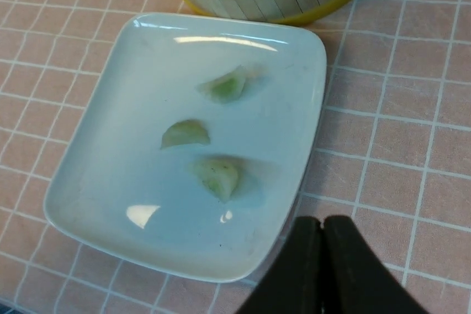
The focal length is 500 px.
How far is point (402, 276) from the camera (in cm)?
36.3
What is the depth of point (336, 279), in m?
0.089
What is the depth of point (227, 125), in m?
0.457
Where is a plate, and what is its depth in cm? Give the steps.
Position in the image: (128, 202)
Edges: (145, 266), (233, 20)
Apparent size = √((233 - 145)² + (266 - 20)²) = 261 px
Real size ≈ 23.6 cm
Depth = focal length × real size / apparent size = 500 × 23.6 / 261 = 45.2 cm
